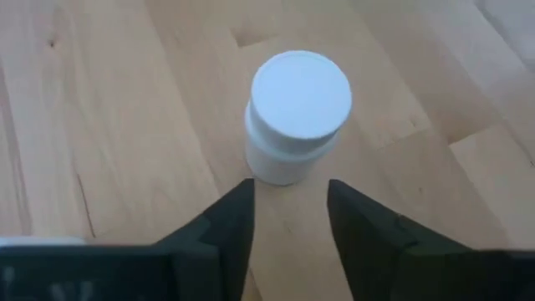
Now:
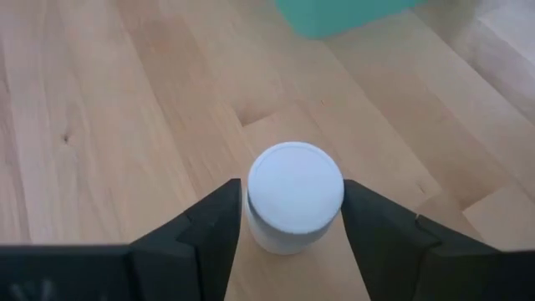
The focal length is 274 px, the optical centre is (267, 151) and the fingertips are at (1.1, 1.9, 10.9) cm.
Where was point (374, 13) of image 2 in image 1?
out of view
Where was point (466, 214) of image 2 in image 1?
[453, 148]
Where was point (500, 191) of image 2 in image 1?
[488, 130]
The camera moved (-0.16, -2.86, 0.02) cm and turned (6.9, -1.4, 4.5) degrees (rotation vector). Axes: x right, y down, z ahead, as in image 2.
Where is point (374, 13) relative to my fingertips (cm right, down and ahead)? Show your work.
In image 1: out of view, so can't triangulate
Depth by eye: about 23.5 cm
Right of the camera = (x - centre x) * depth / focal length = (374 - 267) * 23.5 / 274 = 9.2 cm
Down from the camera = (y - centre y) * depth / focal length = (13 - 151) * 23.5 / 274 = -11.8 cm
From the fingertips = (right, down, depth) - fingertips = (9.2, -11.8, 23.5) - (1.1, 1.9, 10.9) = (8.1, -13.7, 12.6) cm
Between the fingers? no
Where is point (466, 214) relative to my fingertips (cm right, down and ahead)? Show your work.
In image 1: (453, 148)
Lens distortion: small
Without the rotation = (453, 148) rotated by (-6.9, 1.4, -4.5) degrees = (464, 166)
Disparity in y = 166 - 214 = -48 px
Pixels from centre = 166 - 151 = 15 px
Depth = (focal length * move down - pixels from centre * move ahead) / disparity = (274 * (-2.86) - 15 * 0.02) / (-48) = (-783.64 - 0.3) / (-48) = -783.94 / (-48) = 16.3 cm
Right of the camera: about 12.0 cm
Down from the camera: about 3.8 cm
From the fingertips = (right, down, depth) - fingertips = (12.0, 3.8, 16.3) - (1.1, 1.9, 10.9) = (10.9, 1.9, 5.4) cm
Between the fingers? no
